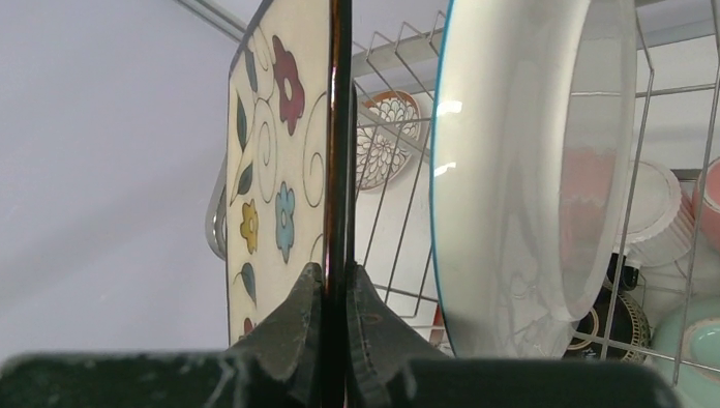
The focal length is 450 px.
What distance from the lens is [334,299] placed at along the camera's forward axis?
0.351 feet

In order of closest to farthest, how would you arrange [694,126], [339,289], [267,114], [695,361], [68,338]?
[339,289] → [267,114] → [695,361] → [694,126] → [68,338]

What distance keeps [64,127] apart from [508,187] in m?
0.732

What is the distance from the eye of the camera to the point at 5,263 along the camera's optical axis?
60.5 centimetres

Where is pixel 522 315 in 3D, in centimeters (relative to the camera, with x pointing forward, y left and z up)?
(14.1, -5.1, -3.5)

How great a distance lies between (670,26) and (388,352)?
0.697m

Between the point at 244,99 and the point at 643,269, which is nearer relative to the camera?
the point at 244,99

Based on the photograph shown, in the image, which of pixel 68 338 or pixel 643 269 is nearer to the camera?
pixel 643 269

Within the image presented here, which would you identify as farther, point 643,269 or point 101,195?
point 101,195

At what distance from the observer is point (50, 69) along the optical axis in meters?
0.644

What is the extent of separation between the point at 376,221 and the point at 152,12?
522 millimetres

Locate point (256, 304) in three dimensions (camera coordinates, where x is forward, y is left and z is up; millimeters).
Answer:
(228, 54, -53)

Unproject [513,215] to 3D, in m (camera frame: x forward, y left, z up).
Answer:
(0.126, -0.043, -0.003)

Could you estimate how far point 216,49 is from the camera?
2.719 feet

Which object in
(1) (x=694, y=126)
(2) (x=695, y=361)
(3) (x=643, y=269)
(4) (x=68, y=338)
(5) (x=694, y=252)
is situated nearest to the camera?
(2) (x=695, y=361)

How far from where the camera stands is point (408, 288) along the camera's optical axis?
2.395 feet

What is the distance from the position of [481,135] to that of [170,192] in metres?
0.748

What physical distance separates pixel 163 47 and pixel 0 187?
339 mm

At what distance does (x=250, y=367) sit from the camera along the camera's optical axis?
0.033 m

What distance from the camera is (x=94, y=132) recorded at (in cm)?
68.6

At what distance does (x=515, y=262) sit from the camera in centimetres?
13.1

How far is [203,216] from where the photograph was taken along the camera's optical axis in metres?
0.813
